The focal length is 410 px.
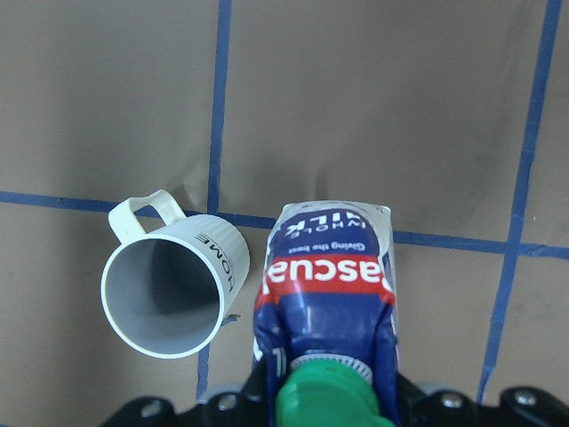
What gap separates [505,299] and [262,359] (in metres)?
0.273

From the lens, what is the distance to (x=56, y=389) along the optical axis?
15.53 inches

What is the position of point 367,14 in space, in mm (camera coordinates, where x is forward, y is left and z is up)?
(311, -59, 148)

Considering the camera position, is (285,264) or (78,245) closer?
(285,264)

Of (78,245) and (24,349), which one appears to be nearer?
(78,245)

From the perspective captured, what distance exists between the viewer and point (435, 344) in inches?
13.68

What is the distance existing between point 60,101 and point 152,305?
7.50 inches

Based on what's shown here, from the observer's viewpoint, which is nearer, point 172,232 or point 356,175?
point 172,232

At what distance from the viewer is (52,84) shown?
34.5 cm

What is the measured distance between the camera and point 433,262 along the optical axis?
33.6 centimetres

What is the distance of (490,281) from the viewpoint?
33.4 cm

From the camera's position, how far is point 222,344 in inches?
14.55

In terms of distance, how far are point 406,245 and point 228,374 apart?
0.197 m

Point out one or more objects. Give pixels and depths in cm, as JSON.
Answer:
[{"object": "milk", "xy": [324, 285], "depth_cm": 13.2}]

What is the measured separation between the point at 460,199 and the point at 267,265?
0.738ft

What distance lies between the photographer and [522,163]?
31.6 cm

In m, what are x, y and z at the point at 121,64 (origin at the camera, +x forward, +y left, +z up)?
(0.337, 0.138, 0.120)

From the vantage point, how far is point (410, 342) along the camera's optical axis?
35.0 centimetres
